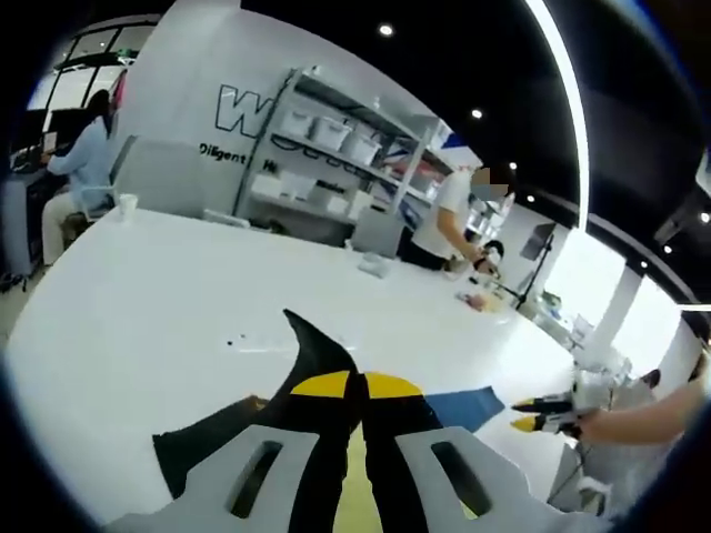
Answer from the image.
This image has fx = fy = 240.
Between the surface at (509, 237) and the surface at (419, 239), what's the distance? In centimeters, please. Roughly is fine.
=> 484 cm
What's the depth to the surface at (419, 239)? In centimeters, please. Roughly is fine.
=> 152 cm
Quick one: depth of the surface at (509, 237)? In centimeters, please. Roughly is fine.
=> 500 cm
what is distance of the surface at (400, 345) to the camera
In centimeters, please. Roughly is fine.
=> 55 cm
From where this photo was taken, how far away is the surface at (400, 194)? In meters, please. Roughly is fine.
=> 2.43 m
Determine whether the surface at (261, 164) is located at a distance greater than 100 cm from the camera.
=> Yes
